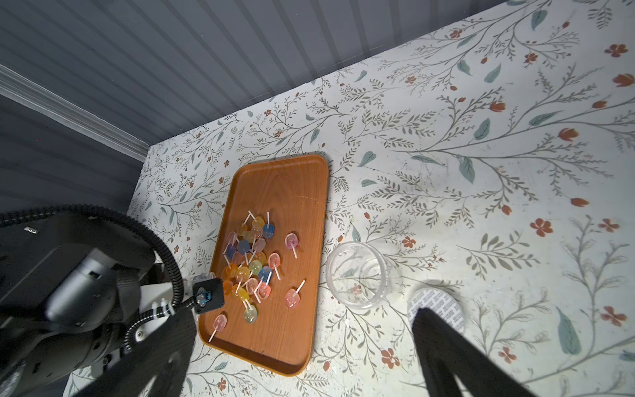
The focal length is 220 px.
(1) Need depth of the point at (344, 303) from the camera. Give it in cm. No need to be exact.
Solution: That's 25 cm.
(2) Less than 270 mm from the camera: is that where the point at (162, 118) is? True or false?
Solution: false
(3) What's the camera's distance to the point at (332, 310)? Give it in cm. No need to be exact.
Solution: Close to 30 cm.
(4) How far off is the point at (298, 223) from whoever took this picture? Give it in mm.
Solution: Estimated at 363 mm.
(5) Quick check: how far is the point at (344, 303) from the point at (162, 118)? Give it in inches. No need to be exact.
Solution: I'd say 26 in.
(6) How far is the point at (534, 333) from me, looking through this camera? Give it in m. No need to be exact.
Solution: Approximately 0.21 m.
